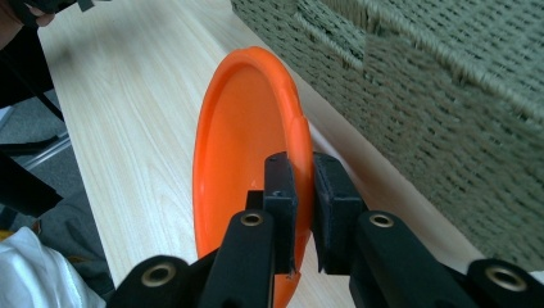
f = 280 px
[request] Tell me how much more distant the spot at (86, 80) is than the spot at (535, 105).
[reply] 25.7 centimeters
[request] Tell me how much more distant the spot at (23, 134) is than the spot at (359, 32).
[reply] 115.4 centimeters
[request] Tell me how much more distant the spot at (109, 280) is than the spot at (291, 51).
[reply] 6.9 centimeters
[request] Give me the depth of the spot at (542, 139).
[reply] 11.1 centimeters
[request] Distance between the spot at (291, 51) and the spot at (359, 32) please
[reply] 11.4 centimeters
